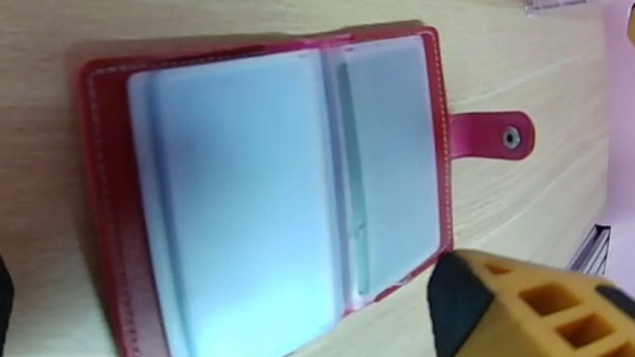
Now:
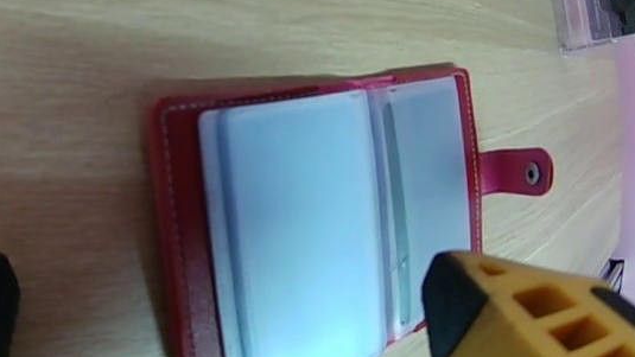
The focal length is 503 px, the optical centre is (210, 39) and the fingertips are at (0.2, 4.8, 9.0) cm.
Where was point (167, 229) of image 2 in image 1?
[98, 196]
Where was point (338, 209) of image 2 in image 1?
[286, 175]
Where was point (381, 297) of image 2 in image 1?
[335, 267]
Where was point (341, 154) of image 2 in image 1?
[288, 117]
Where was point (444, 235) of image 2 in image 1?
[408, 201]
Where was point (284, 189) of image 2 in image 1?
[223, 154]
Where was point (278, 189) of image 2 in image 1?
[217, 154]
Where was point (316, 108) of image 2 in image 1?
[260, 69]
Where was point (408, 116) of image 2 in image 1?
[367, 77]
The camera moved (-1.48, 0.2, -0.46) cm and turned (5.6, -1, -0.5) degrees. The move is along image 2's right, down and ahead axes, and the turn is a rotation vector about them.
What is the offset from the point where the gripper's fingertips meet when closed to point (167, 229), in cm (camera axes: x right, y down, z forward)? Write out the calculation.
In image 1: (98, 196)
Lens distortion: small
Without the rotation = (98, 196) rotated by (-5.6, 1, 0.5) degrees = (102, 250)
Parallax in x = 102 - 167 = -65 px
Pixels from centre = 102 - 210 = -108 px
Depth = (focal length · move right - pixels from centre · move ahead) / parallax = (503 · (-1.48) - (-108) · (-0.46)) / (-65) = (-744.44 - 49.68) / (-65) = -794.12 / (-65) = 12.2 cm
Right of the camera ≈ -1.1 cm
Down from the camera ≈ 4.9 cm
Offset = (right, down, depth) - fingertips = (-1.1, 4.9, 12.2) - (0.2, 4.8, 9.0) = (-1.3, 0.1, 3.2) cm
If I closed now, would that point be between the fingertips? no
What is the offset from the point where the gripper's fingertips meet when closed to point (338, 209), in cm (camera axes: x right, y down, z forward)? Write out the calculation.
In image 1: (286, 175)
Lens distortion: too large to triangulate
Estimated depth ≈ 14.1 cm
Right of the camera ≈ 3.9 cm
Down from the camera ≈ 5.1 cm
Offset = (right, down, depth) - fingertips = (3.9, 5.1, 14.1) - (0.2, 4.8, 9.0) = (3.7, 0.3, 5.1) cm
If I closed now, would that point be between the fingertips? no
